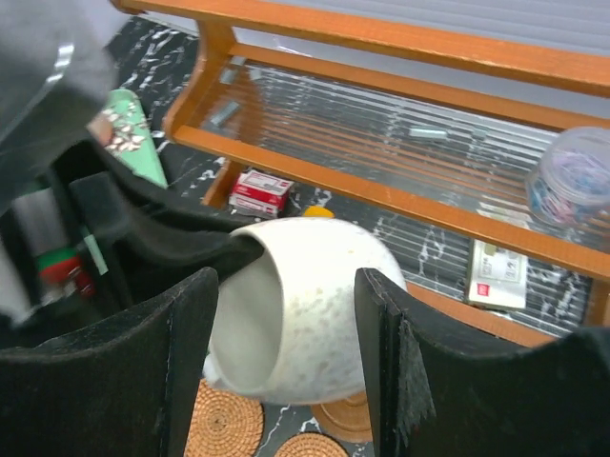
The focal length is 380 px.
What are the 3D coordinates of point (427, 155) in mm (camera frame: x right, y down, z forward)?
(115, -72, 352)

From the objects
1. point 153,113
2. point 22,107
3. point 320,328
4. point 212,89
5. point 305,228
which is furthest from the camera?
point 153,113

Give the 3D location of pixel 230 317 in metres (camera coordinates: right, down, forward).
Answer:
(-0.042, 0.047, 0.206)

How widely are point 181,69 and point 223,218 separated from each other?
597 mm

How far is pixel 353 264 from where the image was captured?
16.4 centimetres

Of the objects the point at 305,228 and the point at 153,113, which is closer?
the point at 305,228

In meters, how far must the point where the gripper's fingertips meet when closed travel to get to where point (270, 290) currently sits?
0.066

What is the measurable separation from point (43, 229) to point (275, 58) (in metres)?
0.379

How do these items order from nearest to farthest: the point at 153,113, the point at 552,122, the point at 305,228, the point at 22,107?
1. the point at 22,107
2. the point at 305,228
3. the point at 552,122
4. the point at 153,113

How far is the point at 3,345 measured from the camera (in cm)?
10.8

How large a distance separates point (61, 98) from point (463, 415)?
0.288 ft

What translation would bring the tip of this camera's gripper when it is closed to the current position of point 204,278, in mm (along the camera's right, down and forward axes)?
(-27, -1, -21)

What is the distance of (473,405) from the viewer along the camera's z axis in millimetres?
55

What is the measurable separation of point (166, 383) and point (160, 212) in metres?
0.077

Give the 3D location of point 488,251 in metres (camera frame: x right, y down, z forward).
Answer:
(0.202, 0.022, 0.412)

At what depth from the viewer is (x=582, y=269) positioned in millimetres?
283

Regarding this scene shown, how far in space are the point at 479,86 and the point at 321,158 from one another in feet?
0.551

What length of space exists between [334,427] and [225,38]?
45.2 centimetres

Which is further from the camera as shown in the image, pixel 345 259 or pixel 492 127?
pixel 492 127

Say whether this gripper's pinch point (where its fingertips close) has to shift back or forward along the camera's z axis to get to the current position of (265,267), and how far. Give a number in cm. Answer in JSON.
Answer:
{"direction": "forward", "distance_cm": 6.2}

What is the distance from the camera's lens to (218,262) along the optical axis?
0.180m

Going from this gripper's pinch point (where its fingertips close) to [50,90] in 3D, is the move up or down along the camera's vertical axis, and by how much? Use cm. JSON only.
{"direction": "up", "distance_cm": 4.1}

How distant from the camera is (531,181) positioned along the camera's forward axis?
300 millimetres

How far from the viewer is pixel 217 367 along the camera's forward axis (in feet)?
0.632

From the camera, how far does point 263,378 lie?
18.6cm

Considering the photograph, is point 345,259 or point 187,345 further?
point 345,259

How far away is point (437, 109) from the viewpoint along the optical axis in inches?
14.34
